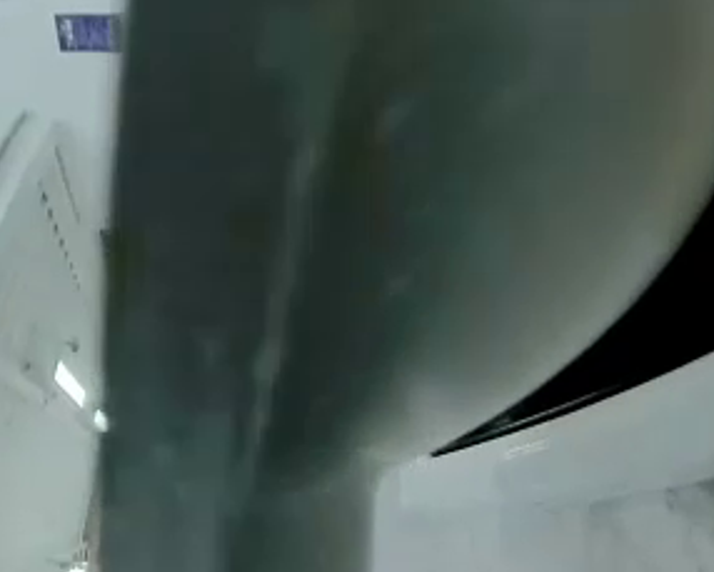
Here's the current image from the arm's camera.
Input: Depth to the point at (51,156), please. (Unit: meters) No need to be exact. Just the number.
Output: 2.4
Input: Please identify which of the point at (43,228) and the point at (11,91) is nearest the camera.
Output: point at (11,91)
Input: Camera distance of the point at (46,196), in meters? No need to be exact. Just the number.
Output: 2.8
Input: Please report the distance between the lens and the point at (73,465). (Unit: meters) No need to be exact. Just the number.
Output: 3.7
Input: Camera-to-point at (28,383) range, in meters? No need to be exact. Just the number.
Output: 2.6
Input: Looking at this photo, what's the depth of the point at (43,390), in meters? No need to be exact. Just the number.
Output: 2.9
